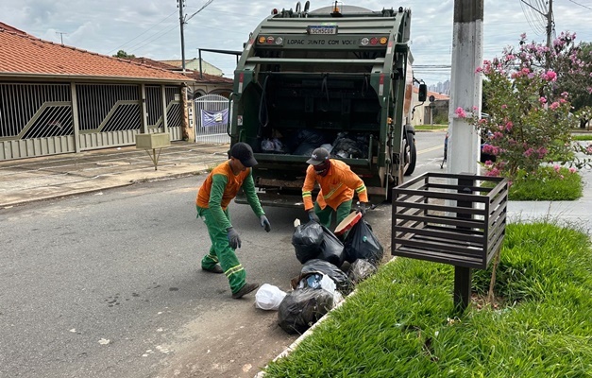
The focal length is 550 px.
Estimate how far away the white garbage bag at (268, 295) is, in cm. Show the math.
Opposite edges: (275, 286), (261, 309)
True size: about 22.7 cm
Apparent size = sqrt((275 - 261)^2 + (309 - 286)^2) = 27 px
Depth = focal length * true size / apparent size = 550 * 22.7 / 27 = 462.4 cm
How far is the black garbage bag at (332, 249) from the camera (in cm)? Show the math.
Opposite edges: (321, 226), (339, 266)
True size: about 41.8 cm
Apparent size = sqrt((339 - 321)^2 + (266 - 226)^2) = 44 px
Depth = focal length * true size / apparent size = 550 * 41.8 / 44 = 522.5 cm
